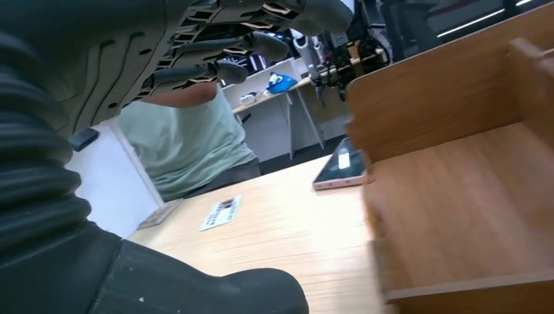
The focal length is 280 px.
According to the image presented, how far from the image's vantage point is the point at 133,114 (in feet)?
2.852

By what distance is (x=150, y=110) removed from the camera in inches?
33.91

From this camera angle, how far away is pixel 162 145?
0.877 m
